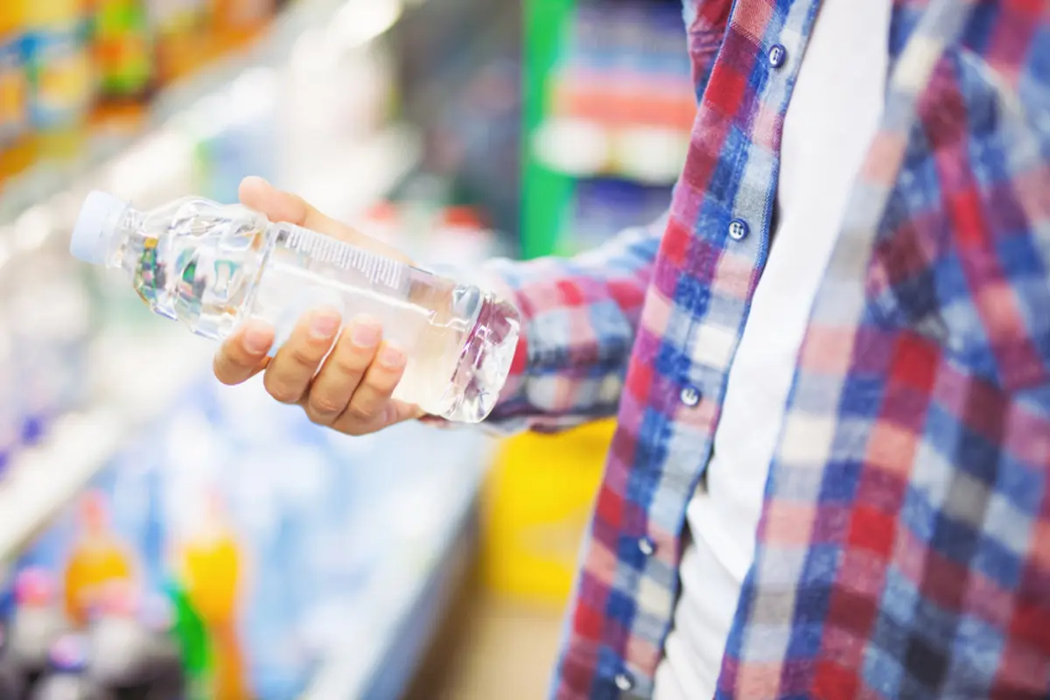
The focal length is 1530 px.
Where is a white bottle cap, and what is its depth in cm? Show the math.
Position in the image: (95, 227)
Opposite edges: (83, 261), (108, 194)
Size in the image = √((108 − 83)² + (261 − 194)²) = 72 px
True size ≈ 2.9 cm
Distance from the camera = focal length × true size ÷ size in the image = 1530 × 2.9 ÷ 72 = 61.6 cm
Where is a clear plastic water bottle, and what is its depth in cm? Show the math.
Position in the image: (300, 280)
Opposite edges: (80, 217), (511, 359)
Size in the image = √((511 − 80)² + (359 − 217)²) = 454 px
True size ≈ 20.6 cm
Distance from the camera = focal length × true size ÷ size in the image = 1530 × 20.6 ÷ 454 = 69.4 cm
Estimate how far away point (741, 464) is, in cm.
61.9
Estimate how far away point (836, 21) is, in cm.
59.2
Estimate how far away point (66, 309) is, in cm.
90.1
